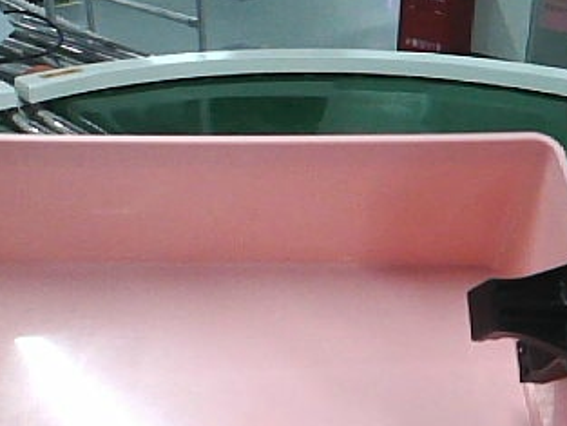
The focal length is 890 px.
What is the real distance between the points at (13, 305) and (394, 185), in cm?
21.6
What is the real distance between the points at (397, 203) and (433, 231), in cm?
3.2
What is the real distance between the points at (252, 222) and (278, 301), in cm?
4.8
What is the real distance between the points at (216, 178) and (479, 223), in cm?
14.7
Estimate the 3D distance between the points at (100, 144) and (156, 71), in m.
1.327
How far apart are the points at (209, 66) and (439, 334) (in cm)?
135.0
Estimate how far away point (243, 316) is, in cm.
49.0
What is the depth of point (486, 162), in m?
0.453
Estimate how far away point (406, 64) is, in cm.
174.4
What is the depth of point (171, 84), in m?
1.730
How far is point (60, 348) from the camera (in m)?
0.472
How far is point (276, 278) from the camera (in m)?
0.506
